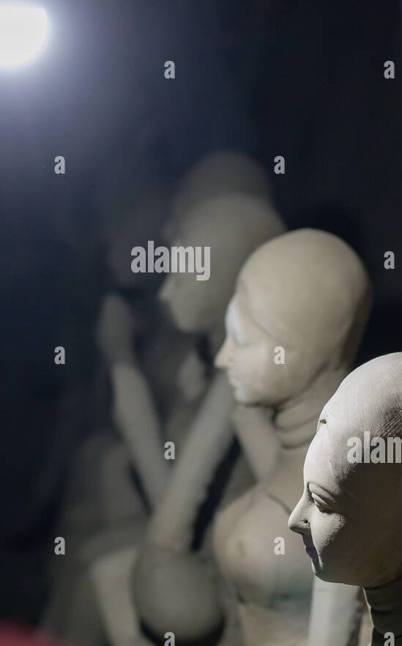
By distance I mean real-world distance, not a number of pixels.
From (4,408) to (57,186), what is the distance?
55 centimetres

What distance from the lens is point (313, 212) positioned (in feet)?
8.26

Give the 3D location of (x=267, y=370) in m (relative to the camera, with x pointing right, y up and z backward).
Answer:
(0.15, -0.11, -2.46)

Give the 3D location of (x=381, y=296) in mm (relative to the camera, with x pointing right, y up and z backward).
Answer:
(424, 63, -2506)

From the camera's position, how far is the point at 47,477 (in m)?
2.53

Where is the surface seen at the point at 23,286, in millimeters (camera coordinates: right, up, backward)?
(-425, 89, -2538)

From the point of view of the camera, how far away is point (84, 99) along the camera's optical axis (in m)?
2.52

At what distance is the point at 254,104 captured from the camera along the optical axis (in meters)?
2.53

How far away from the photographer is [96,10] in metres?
2.53

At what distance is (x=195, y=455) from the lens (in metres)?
2.51

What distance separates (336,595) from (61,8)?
1517 mm

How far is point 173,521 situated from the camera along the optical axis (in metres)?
2.51

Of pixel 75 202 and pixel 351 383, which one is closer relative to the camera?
pixel 351 383

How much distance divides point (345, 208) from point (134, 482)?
32.3 inches

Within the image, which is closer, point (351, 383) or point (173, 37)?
point (351, 383)

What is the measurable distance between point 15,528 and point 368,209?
1.13 m

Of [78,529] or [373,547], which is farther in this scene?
[78,529]

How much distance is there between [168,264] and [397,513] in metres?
0.83

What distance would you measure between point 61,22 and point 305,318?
92 cm

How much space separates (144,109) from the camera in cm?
253

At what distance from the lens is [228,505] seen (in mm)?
2497
